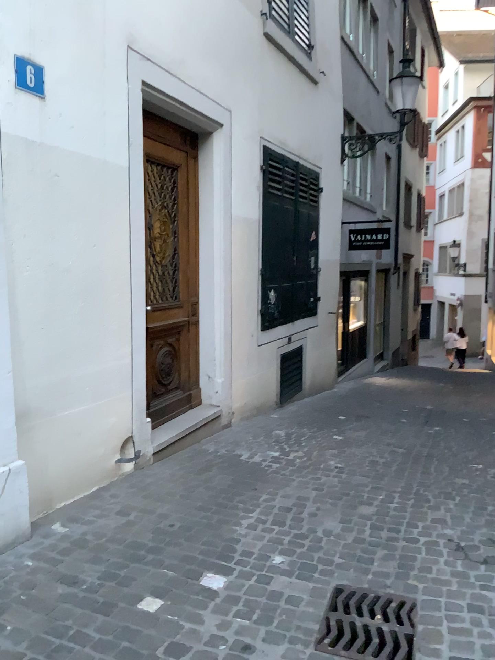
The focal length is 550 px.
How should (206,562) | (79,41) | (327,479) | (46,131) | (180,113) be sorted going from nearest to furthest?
(206,562) → (46,131) → (79,41) → (327,479) → (180,113)

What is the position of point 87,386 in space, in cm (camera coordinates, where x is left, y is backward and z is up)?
(98, -341, -40)

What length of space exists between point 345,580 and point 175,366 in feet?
8.61

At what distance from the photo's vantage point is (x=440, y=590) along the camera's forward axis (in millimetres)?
2523

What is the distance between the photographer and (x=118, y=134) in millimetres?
3543

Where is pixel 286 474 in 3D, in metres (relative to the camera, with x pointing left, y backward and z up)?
(-0.29, -4.03, -1.11)

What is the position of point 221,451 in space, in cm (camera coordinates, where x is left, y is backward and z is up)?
(20, -455, -106)

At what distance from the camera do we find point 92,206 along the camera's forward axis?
3332mm

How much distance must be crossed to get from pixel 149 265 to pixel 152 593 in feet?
8.45

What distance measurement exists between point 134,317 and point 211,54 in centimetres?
234

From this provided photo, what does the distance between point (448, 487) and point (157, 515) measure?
2.06 metres

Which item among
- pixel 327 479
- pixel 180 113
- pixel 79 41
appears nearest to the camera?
pixel 79 41

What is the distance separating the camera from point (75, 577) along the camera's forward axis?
8.25 ft

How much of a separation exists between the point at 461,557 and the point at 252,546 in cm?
107

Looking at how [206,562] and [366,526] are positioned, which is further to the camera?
[366,526]

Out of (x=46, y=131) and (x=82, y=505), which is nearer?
(x=46, y=131)

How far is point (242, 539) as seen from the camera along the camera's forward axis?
2.99 metres

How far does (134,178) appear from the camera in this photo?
3680mm

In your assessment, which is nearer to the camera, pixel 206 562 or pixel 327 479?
pixel 206 562

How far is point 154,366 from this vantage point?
4.51 meters

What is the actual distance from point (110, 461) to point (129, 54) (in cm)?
269

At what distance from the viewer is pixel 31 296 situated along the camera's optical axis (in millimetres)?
2887

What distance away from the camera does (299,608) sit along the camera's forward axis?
2391 mm
